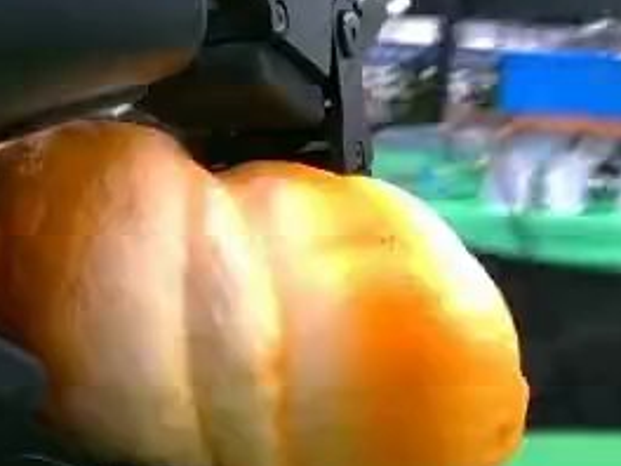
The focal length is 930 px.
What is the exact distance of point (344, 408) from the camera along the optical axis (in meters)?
0.112

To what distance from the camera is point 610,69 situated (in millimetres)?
1080

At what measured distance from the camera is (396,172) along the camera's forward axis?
4.141 feet

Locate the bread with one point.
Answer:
(212, 323)

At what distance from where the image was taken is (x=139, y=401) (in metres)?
0.100
